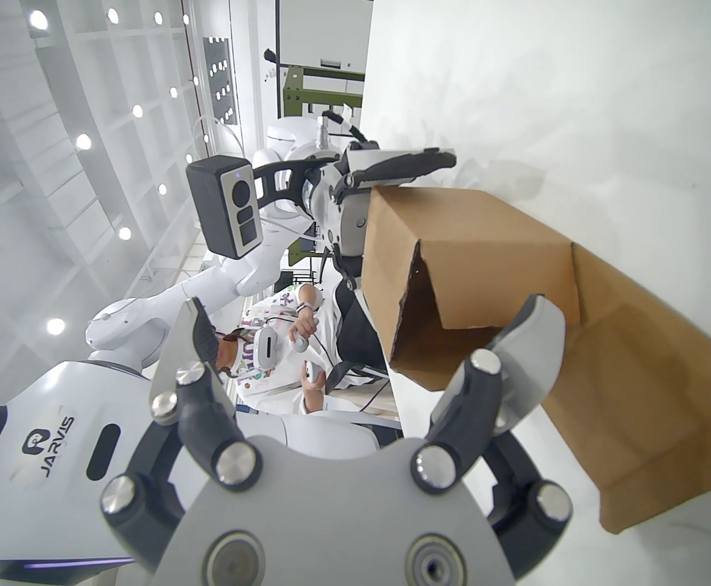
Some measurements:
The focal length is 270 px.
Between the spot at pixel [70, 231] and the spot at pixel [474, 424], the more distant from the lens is the spot at pixel [70, 231].
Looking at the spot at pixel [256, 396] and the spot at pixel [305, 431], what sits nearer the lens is the spot at pixel [305, 431].
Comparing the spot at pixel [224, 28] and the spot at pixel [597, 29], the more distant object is the spot at pixel [224, 28].
